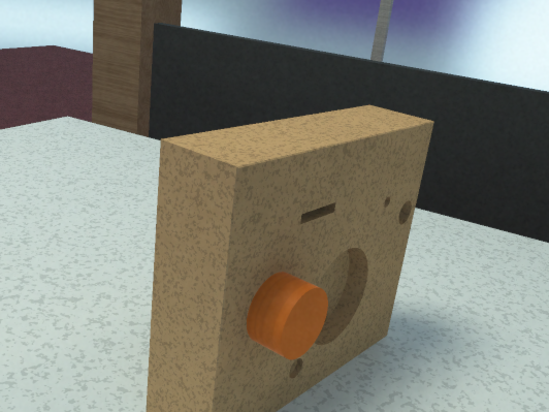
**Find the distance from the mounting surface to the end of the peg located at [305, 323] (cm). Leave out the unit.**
1.8

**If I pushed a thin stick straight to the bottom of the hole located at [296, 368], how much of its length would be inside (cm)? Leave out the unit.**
0.3

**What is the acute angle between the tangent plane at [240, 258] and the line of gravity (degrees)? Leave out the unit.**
0

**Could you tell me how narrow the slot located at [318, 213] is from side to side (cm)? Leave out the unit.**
0.5

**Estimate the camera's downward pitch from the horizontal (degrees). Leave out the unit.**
20

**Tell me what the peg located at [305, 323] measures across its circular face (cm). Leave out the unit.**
3.2

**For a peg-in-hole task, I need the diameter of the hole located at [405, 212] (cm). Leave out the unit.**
1.4

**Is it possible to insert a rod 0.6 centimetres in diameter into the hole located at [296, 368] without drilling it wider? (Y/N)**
Y

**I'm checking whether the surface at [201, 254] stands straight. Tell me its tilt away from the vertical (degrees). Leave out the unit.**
0

